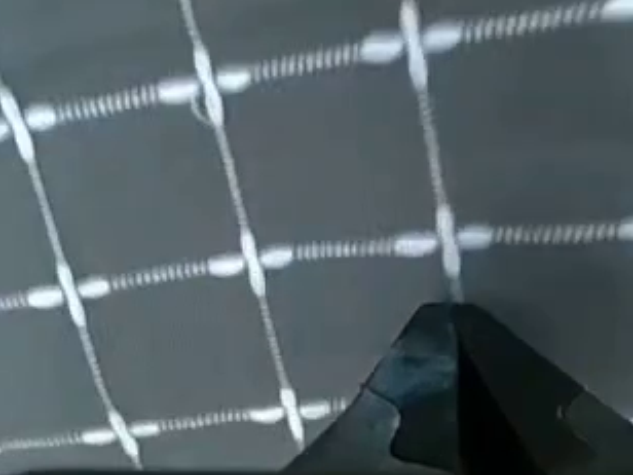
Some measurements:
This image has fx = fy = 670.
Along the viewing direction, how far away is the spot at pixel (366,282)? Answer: ~0.111 m.
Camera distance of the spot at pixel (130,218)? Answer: ~0.118 m.
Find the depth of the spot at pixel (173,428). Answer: ~0.130 m.
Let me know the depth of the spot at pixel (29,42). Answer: ~0.112 m.
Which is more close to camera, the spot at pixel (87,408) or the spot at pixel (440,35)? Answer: The spot at pixel (440,35).
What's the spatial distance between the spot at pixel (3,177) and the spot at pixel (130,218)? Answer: ~0.024 m.
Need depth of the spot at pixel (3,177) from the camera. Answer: ~0.121 m.
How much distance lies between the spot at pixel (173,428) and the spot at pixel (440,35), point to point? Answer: ~0.087 m.
